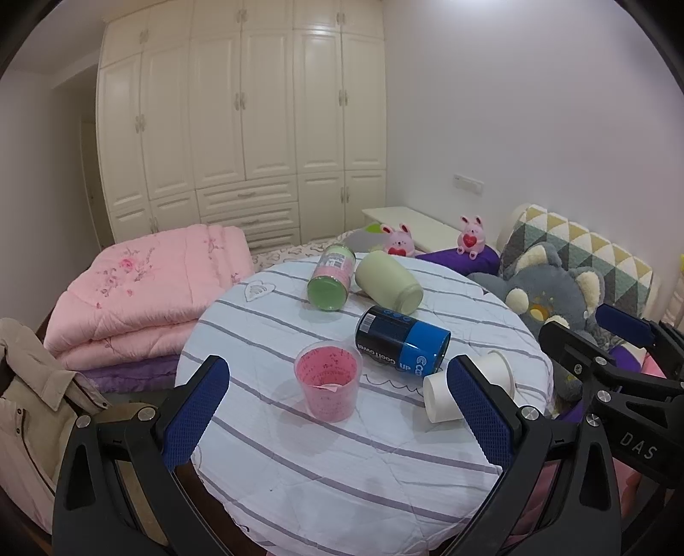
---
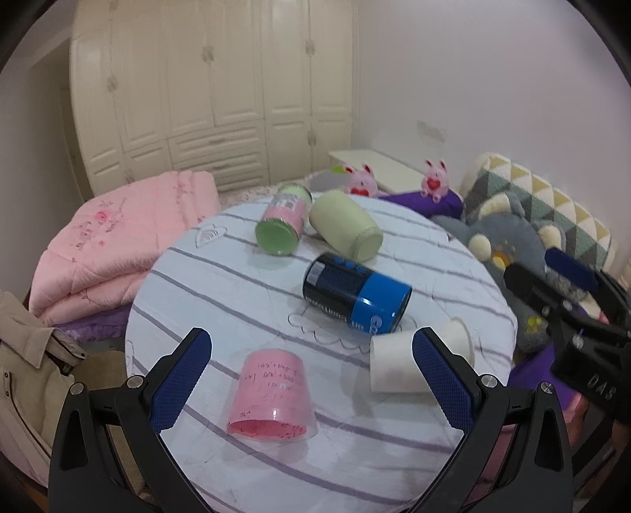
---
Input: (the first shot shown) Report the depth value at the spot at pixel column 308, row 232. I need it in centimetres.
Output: 217.9 centimeters.
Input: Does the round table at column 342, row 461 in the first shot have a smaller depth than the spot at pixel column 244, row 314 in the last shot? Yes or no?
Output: Yes.
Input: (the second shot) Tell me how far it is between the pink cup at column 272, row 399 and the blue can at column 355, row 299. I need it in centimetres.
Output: 12.4 centimeters.
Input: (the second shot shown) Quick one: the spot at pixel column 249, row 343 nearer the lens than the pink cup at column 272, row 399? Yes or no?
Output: No.
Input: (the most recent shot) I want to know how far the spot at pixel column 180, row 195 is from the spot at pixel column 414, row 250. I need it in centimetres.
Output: 108.1 centimeters.
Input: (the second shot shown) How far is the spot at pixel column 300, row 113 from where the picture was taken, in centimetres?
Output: 174.7 centimeters.
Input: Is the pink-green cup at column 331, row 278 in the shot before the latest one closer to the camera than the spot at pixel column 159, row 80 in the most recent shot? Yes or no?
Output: Yes.
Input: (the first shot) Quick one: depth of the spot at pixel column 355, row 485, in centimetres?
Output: 18.5 centimeters.
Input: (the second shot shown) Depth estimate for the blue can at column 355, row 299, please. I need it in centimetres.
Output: 23.2 centimeters.
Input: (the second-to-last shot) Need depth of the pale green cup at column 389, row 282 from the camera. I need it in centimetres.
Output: 40.5 centimeters.
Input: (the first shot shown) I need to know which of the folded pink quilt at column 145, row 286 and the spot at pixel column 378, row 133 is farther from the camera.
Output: The spot at pixel column 378, row 133.
